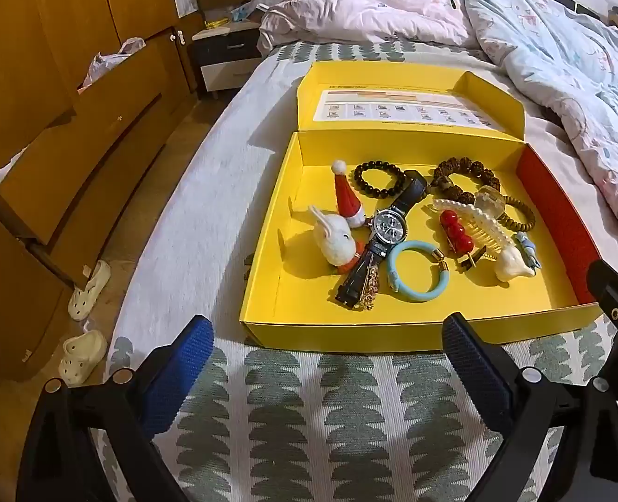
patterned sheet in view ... Yes.
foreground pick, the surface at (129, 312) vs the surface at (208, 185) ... The surface at (129, 312).
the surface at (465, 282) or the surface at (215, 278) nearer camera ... The surface at (465, 282).
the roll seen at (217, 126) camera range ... Not in the image.
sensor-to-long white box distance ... Not visible.
